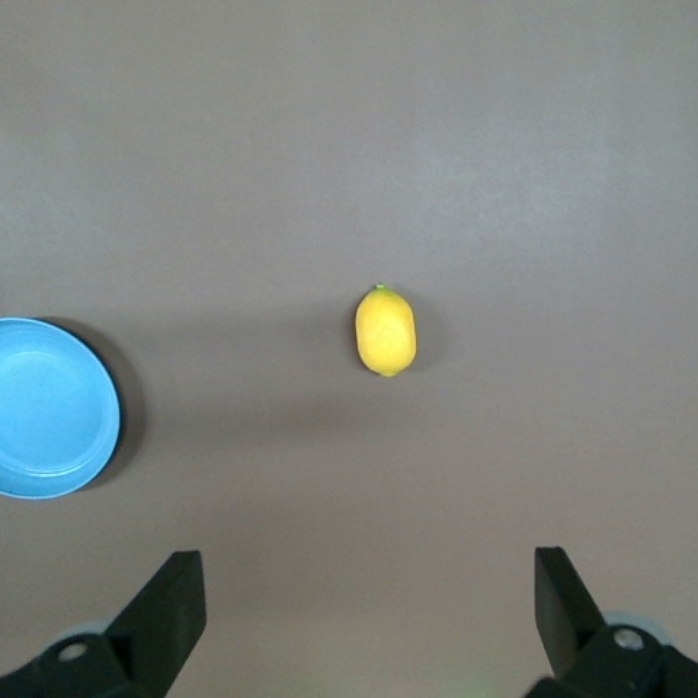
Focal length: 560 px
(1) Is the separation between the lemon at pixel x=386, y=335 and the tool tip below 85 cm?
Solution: yes
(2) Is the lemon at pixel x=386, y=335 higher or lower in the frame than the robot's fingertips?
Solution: higher
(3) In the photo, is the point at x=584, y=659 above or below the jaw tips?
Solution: below
